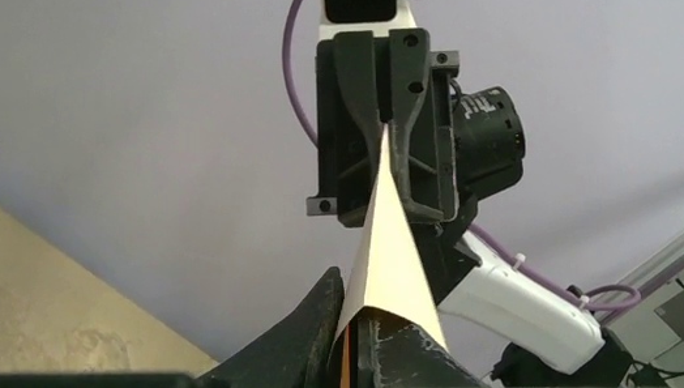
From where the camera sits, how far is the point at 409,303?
11.3 centimetres

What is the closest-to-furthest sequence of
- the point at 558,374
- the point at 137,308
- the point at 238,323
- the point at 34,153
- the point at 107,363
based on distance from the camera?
the point at 558,374 < the point at 107,363 < the point at 34,153 < the point at 137,308 < the point at 238,323

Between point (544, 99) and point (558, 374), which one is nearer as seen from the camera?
point (558, 374)

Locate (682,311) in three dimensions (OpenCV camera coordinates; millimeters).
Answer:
(555, 192, 874)

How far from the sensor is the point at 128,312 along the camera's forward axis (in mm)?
763

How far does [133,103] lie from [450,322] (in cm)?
55.2

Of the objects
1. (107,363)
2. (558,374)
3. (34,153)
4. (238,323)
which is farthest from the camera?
(238,323)

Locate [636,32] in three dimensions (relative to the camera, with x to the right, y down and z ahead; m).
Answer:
(0.383, -0.211, 0.694)

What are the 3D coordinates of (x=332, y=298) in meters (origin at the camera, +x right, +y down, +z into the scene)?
(-0.002, 0.021, 0.114)

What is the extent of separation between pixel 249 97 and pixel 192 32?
10.1cm

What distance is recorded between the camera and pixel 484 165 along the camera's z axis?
0.38 m

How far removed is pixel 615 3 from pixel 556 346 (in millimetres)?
449

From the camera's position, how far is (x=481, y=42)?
691mm

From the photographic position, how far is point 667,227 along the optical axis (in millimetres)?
825

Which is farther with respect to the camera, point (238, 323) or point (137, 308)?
point (238, 323)

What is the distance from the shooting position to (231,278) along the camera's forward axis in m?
0.82

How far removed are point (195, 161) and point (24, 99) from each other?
20.9 cm

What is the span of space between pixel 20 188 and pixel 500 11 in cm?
64.8

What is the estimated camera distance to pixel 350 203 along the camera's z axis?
28.6cm

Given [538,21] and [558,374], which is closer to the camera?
[558,374]

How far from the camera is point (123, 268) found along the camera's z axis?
79.9 centimetres

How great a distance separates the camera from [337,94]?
29.7cm

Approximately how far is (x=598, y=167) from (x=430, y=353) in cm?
77.5
